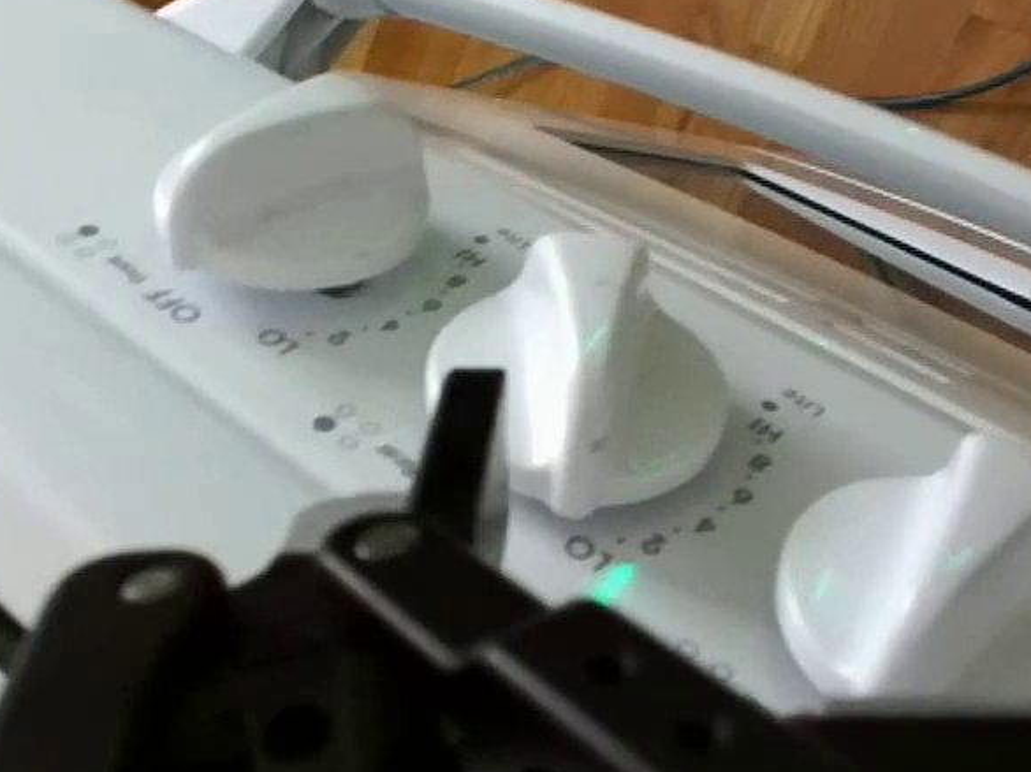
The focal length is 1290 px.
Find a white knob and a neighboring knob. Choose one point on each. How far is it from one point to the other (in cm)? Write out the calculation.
White knob: at (614, 419), depth ≈ 20.4 cm
Neighboring knob: at (942, 600), depth ≈ 17.0 cm
Difference across the image ≈ 4.7 cm
Depth difference = 20.4 - 17.0 = 3.4 cm
Distance = √(difference across the image² + depth difference²) = √(4.7² + 3.4²) = 5.8 cm
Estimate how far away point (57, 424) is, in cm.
20.8
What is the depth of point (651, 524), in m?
0.21
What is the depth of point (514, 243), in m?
0.27
